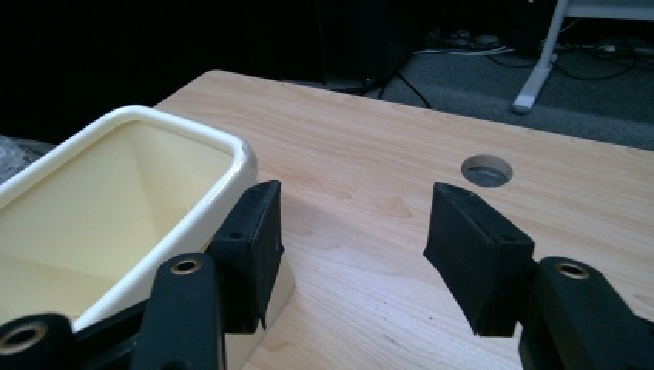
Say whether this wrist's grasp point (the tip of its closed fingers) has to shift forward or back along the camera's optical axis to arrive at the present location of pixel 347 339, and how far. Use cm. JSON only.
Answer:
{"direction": "forward", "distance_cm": 14.6}

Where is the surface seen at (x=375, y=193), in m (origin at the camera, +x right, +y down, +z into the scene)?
(0.052, 0.009, 0.359)

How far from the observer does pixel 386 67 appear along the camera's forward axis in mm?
1623

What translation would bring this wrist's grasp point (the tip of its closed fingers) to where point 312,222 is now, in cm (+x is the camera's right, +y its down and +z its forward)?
(-2.3, 3.3, 23.4)

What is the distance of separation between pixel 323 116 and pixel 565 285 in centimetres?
43.8

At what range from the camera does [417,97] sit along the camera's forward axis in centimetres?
158.7

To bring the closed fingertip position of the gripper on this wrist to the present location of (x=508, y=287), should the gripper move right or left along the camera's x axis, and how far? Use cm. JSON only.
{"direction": "right", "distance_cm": 3.0}

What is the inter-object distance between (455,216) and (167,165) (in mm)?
251

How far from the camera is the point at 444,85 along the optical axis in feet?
5.296

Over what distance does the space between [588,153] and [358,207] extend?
244 millimetres

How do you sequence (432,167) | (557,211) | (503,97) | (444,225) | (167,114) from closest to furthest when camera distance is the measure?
(444,225)
(167,114)
(557,211)
(432,167)
(503,97)

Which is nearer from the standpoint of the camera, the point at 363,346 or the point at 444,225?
the point at 444,225

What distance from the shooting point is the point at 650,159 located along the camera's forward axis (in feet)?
1.066

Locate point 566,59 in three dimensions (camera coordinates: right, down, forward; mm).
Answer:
(1147, -599, 1587)

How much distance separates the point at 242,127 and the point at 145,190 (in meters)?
0.235

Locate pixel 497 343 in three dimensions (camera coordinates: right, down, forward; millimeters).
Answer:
(122, 113, 237)

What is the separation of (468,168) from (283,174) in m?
0.213

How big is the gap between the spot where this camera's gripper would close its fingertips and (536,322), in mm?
61

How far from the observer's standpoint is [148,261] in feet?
0.507

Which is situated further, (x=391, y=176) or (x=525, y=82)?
(x=525, y=82)

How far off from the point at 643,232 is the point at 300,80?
58.81 inches

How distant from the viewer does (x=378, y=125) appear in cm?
44.1

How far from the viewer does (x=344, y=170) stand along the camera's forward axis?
1.290 ft

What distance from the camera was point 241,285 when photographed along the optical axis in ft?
0.241

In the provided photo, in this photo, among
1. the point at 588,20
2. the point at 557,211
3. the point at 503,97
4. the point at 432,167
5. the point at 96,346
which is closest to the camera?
the point at 96,346

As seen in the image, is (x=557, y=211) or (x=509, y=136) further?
(x=509, y=136)

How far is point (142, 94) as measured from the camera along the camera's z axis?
1031 mm
